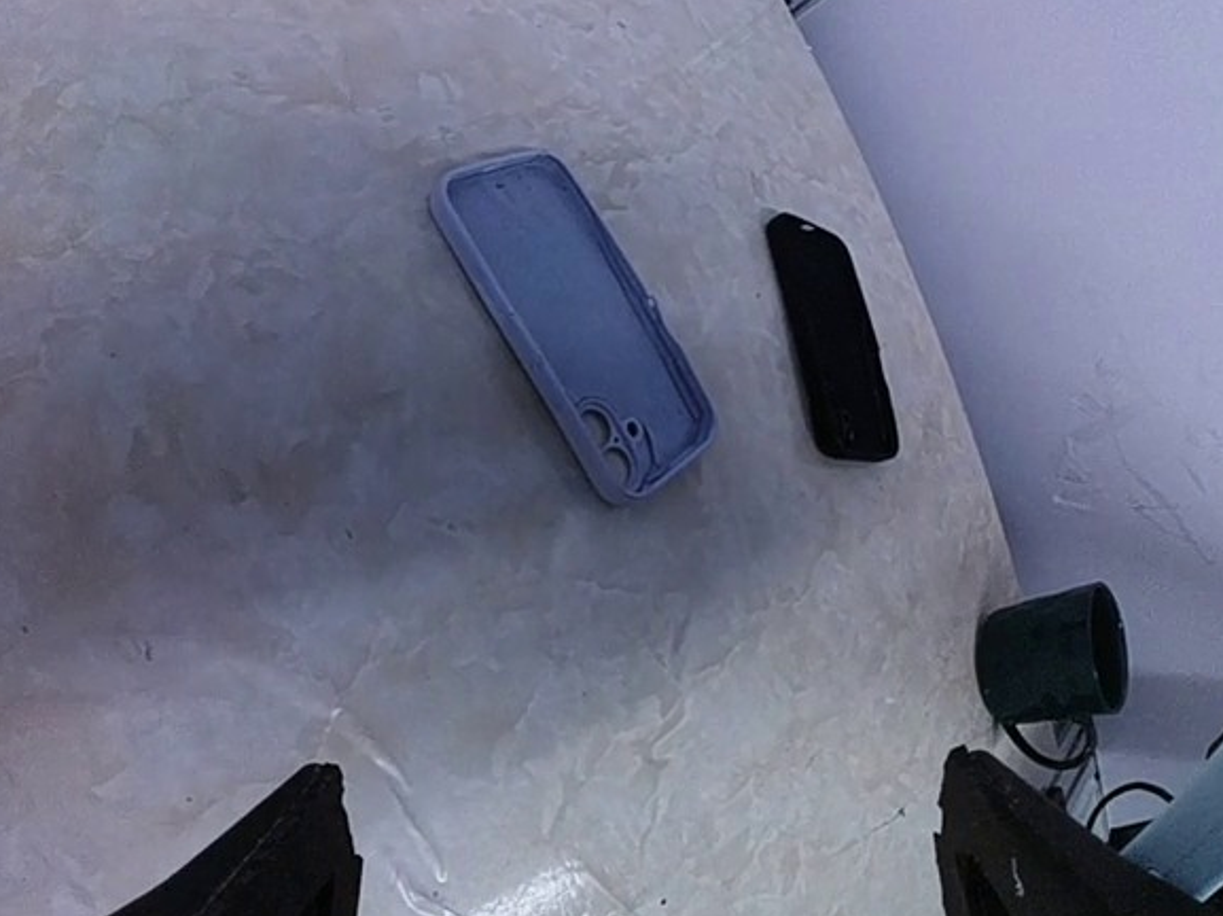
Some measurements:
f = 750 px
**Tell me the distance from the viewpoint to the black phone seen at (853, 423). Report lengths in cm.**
41

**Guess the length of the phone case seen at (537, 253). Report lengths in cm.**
15

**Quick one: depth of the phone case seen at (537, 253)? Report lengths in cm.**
30

